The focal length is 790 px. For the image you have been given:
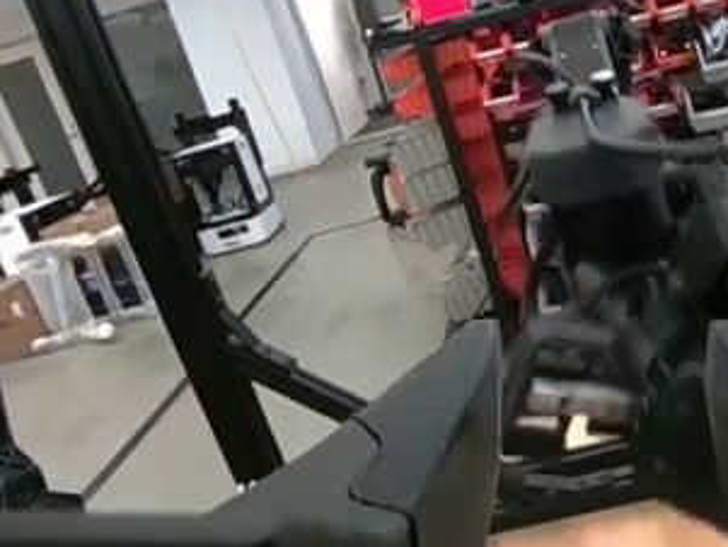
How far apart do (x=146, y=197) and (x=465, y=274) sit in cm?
234.8

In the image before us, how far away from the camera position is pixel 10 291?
4.780m

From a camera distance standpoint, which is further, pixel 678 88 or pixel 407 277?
pixel 407 277

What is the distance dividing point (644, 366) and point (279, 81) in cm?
567.8

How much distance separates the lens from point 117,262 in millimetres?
4768

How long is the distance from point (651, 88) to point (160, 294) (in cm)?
178.2

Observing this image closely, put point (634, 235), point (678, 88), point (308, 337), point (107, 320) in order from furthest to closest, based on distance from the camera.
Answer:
point (107, 320) → point (308, 337) → point (678, 88) → point (634, 235)

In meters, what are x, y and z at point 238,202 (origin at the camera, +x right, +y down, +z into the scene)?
(-0.828, -0.498, 5.632)

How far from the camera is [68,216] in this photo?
203.82 inches

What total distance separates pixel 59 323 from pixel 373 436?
496.1 centimetres

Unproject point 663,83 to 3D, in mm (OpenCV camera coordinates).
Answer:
(827, -526, 2034)

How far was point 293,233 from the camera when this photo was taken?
217.96 inches

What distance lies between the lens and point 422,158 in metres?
2.800

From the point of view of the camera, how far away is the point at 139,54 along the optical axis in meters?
5.748

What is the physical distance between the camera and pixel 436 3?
245.4 centimetres

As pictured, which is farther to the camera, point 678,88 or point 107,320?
point 107,320

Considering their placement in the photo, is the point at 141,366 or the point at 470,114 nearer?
the point at 470,114

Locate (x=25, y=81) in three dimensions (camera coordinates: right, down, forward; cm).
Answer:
(-216.9, -127.4, 557.8)

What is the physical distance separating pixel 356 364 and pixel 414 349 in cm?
24.5

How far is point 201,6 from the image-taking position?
5645mm

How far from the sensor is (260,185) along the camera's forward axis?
5.623 metres

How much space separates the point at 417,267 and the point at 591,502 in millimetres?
3412

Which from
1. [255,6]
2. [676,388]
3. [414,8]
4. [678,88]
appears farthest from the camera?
[255,6]
